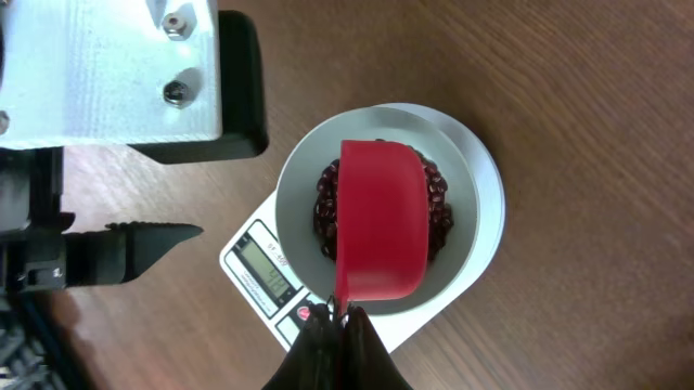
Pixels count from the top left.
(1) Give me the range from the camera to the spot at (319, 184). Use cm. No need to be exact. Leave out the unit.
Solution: 25
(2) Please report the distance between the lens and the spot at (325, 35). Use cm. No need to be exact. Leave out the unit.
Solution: 30
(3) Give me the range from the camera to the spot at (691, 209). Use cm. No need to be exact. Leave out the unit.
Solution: 23
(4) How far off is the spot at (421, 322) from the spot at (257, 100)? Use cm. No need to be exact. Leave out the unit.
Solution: 21
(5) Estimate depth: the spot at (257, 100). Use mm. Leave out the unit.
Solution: 105
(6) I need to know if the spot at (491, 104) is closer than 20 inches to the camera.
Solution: Yes
